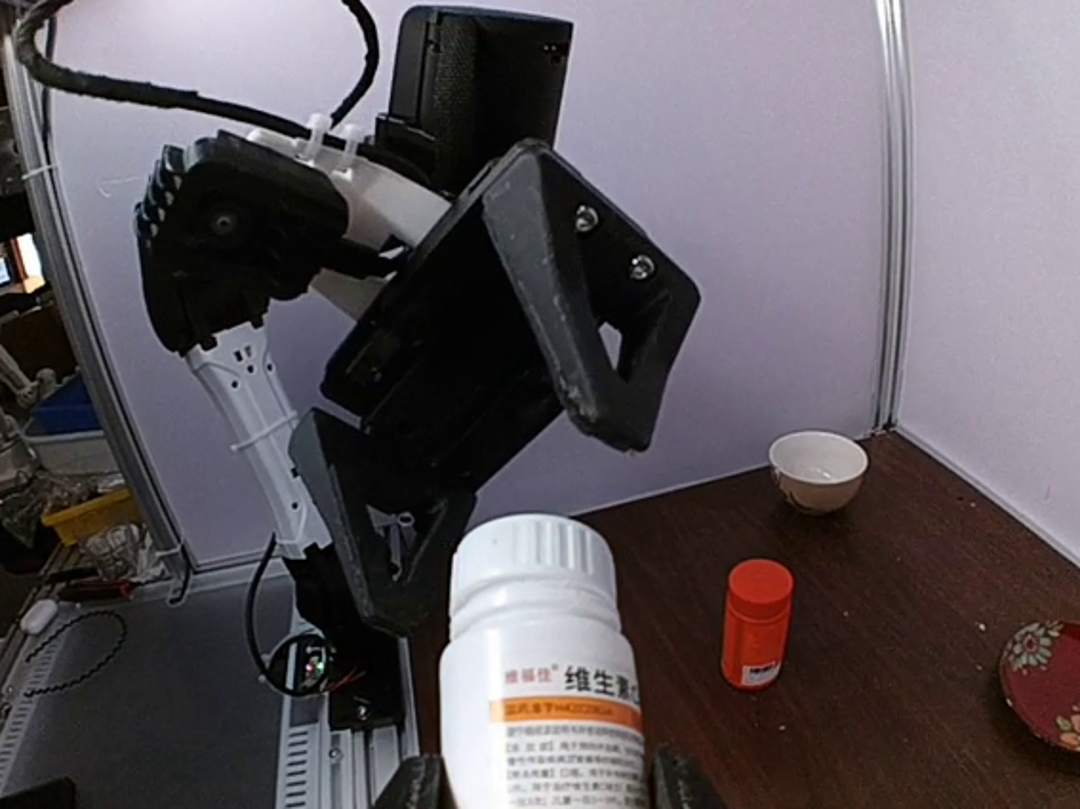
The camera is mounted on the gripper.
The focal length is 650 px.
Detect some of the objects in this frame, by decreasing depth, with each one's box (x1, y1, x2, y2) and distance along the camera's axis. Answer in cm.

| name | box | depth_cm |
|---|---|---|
| yellow container | [42, 489, 141, 546] | 79.5 |
| blue plastic bin | [32, 375, 101, 436] | 77.0 |
| white bowl | [770, 430, 869, 514] | 73.1 |
| red bottle | [722, 560, 794, 689] | 45.6 |

